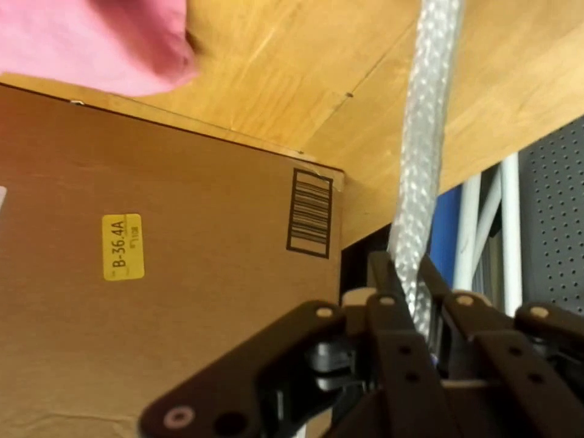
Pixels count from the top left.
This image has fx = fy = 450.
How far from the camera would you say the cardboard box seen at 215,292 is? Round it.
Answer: 13 inches.
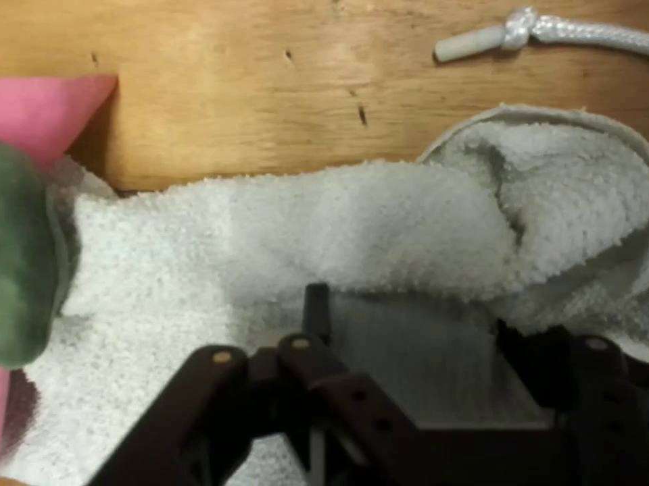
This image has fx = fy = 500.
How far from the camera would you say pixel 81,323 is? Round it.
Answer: 7 inches.
